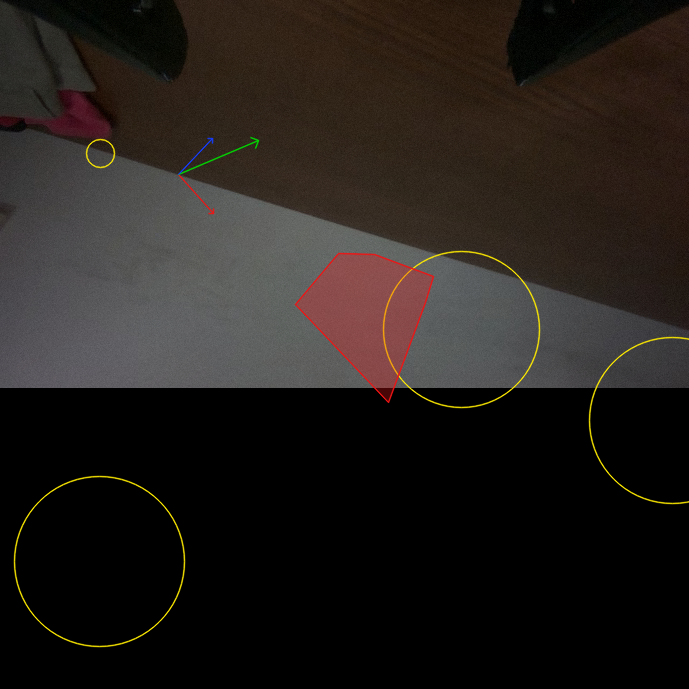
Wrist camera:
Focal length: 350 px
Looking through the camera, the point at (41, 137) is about 569 mm away.
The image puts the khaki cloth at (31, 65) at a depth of 368 mm.
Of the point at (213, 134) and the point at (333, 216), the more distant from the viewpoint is the point at (333, 216).
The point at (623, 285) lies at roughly 640 mm from the camera.
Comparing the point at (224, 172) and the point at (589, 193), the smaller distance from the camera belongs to the point at (589, 193).
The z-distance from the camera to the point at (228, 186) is 603 mm.
